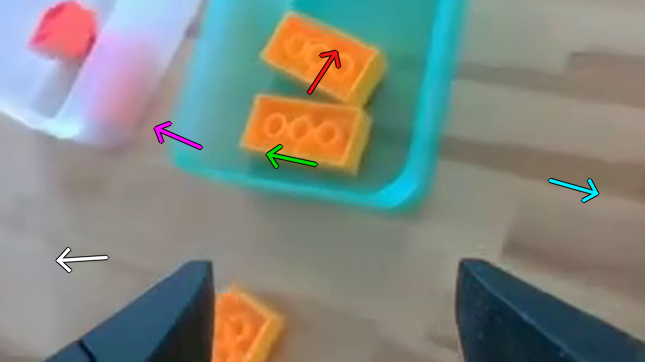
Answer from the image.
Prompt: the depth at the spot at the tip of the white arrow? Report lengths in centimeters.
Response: 40.8

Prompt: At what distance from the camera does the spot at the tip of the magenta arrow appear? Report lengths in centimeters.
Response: 41.3

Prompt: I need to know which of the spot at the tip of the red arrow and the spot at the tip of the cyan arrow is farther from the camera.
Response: spot at the tip of the red arrow

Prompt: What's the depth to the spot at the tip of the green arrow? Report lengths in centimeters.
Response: 35.1

